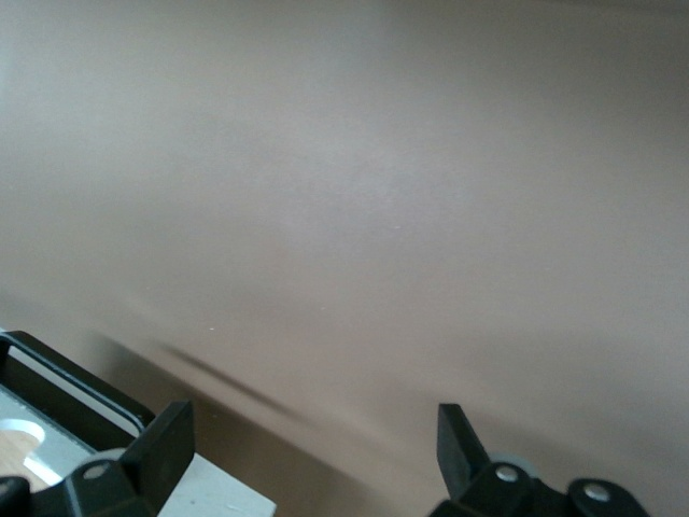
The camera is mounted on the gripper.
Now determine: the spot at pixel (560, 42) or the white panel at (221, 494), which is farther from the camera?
spot at pixel (560, 42)
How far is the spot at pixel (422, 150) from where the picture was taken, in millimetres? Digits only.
364
